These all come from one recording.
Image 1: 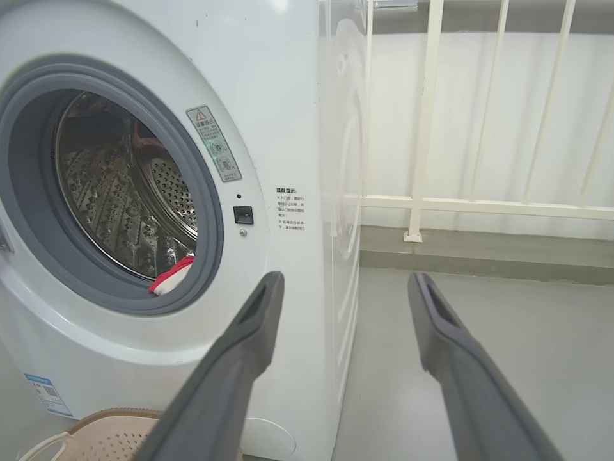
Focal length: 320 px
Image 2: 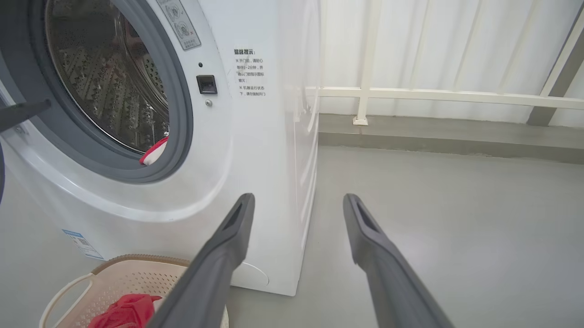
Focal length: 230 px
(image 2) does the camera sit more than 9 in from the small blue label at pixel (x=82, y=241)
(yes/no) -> yes
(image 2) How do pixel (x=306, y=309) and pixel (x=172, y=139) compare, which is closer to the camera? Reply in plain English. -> In the comparison between pixel (x=306, y=309) and pixel (x=172, y=139), the closer to the camera is pixel (x=172, y=139).
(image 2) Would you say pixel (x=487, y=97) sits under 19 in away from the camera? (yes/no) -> no
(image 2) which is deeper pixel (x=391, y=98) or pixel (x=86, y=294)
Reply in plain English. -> Comparing pixel (x=391, y=98) with pixel (x=86, y=294), the object at greater depth is pixel (x=391, y=98).
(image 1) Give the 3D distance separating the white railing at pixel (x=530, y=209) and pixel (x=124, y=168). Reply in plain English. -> The straight-line distance between the white railing at pixel (x=530, y=209) and pixel (x=124, y=168) is 53.0 in.
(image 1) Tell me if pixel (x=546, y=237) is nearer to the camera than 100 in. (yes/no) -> yes
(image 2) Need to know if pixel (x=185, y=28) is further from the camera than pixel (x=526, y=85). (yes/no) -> no
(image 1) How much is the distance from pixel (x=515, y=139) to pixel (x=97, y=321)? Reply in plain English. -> Taking depth into account, pixel (x=515, y=139) and pixel (x=97, y=321) are 54.5 in apart.
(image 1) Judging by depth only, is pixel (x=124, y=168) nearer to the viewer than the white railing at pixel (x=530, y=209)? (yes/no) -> yes
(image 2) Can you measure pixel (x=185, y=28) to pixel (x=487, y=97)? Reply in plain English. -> Straight-line distance, pixel (x=185, y=28) to pixel (x=487, y=97): 52.1 in.
